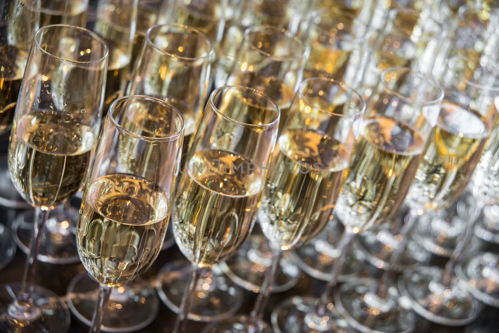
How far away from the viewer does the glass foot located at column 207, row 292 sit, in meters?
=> 0.836
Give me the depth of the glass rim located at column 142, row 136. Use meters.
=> 0.605
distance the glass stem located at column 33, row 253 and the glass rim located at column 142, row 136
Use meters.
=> 0.171
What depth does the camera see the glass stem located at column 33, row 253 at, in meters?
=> 0.726
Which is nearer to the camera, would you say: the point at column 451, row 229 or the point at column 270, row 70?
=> point at column 270, row 70
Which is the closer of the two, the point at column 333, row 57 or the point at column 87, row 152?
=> point at column 87, row 152
